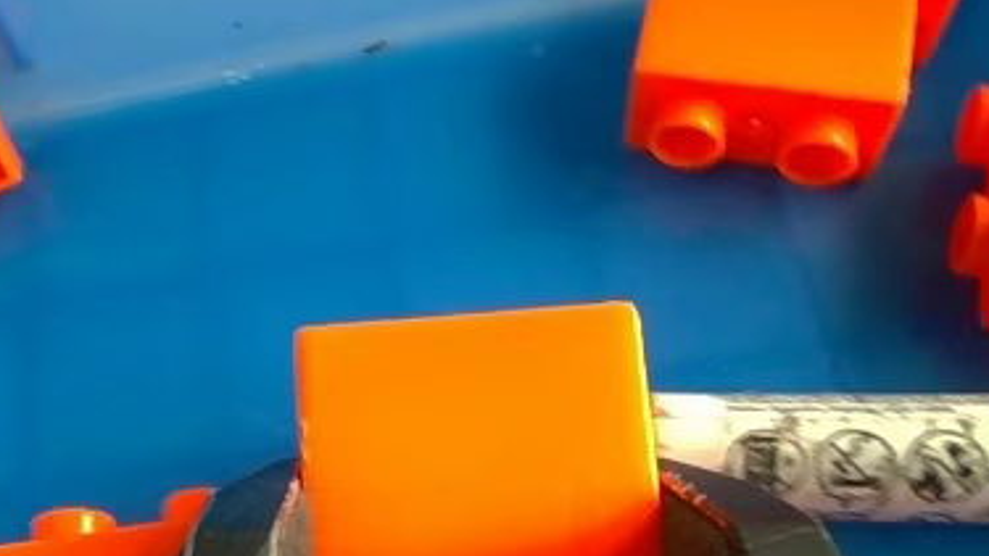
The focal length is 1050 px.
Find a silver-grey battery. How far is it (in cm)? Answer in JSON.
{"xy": [850, 457], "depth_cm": 11.4}
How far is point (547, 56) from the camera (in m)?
0.154
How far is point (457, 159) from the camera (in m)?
0.150
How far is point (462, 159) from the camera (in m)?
0.149
